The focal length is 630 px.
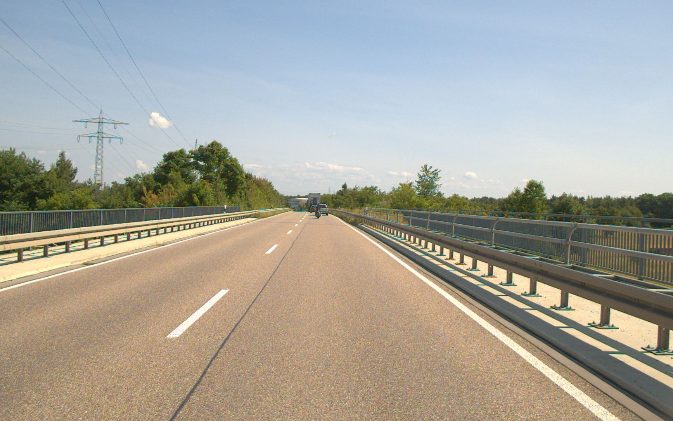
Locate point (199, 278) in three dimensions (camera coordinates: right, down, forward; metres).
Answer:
(-2.73, 1.28, 12.52)

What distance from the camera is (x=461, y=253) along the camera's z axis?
15.6 m

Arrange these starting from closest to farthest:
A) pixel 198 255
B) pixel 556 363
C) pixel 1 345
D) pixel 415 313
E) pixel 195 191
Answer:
pixel 556 363 → pixel 1 345 → pixel 415 313 → pixel 198 255 → pixel 195 191

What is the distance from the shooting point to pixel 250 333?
7355 mm

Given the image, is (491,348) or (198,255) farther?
(198,255)

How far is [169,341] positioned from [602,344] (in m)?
4.63

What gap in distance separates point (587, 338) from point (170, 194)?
5672 cm

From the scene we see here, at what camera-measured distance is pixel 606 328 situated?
7.38 meters

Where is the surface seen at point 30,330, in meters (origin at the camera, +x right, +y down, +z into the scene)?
(-3.61, 1.34, 7.42)

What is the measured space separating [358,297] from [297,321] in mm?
2337

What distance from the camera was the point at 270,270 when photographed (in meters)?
14.0

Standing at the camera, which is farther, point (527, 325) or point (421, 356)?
point (527, 325)

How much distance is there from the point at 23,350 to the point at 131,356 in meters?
1.17

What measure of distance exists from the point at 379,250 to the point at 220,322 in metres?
12.1

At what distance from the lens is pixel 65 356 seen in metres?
6.18

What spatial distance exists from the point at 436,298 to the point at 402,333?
2870 mm

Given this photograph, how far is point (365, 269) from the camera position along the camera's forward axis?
14.4 metres

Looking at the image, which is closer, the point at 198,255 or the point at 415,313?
the point at 415,313

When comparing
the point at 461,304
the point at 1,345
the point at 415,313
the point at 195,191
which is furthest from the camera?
the point at 195,191

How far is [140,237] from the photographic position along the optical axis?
23.2 m

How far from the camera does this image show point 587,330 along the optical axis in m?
7.32

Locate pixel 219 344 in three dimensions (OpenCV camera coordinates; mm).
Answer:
(-1269, 1382, 6803)

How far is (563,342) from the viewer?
6.82 metres
